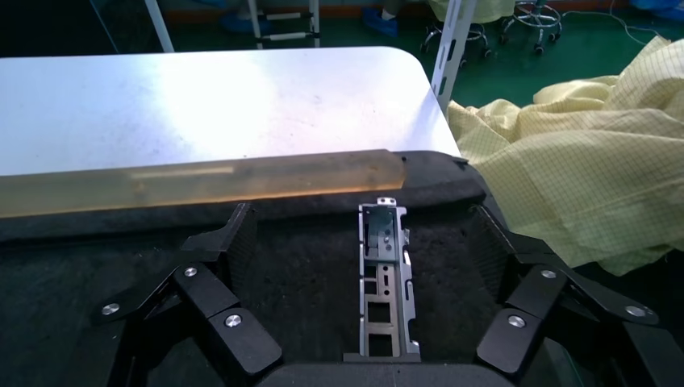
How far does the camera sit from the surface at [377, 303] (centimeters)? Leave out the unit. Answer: 23.0
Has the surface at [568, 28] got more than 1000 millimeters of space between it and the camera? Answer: yes
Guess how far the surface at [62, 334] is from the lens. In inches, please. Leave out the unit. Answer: 8.6
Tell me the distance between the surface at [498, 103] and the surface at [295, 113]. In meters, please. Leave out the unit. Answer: 0.311
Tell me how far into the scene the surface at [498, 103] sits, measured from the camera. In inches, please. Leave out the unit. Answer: 20.2
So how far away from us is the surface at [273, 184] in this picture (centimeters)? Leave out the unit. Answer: 29.4
